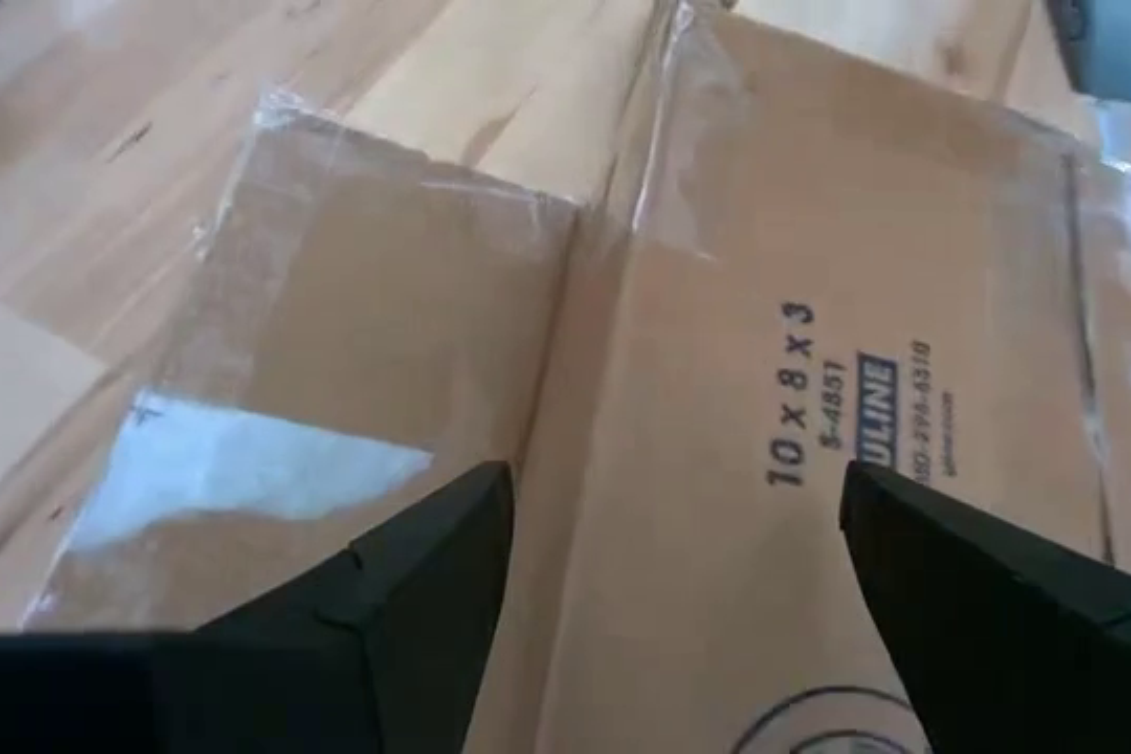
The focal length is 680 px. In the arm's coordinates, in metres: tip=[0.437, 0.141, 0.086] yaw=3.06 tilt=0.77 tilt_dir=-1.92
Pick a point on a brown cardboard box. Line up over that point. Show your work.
Brown cardboard box: pixel (792, 315)
Spot straight below the gripper: (670, 499)
Error right in the image ≈ 0.025 m
Error up in the image ≈ 0.038 m
Image right, in the arm's axes = (cos(yaw), sin(yaw)) = (cos(3.06), sin(3.06)) = (-0.997, 0.082)
Image up, in the arm's axes = (-sin(yaw), cos(yaw)) = (-0.082, -0.997)
Move = error right * image right + error up * image up = 0.025 * (-0.997, 0.082) + 0.038 * (-0.082, -0.997) = (-0.028, -0.036) m
Target = tip + move = (0.437, 0.141) + (-0.028, -0.036) = (0.409, 0.105) m
Length of the move = sqrt((-0.028)^2 + (-0.036)^2) = 0.046 m
Lined up before moving (within 0.02 m)? 0.046 >= 0.02, so no
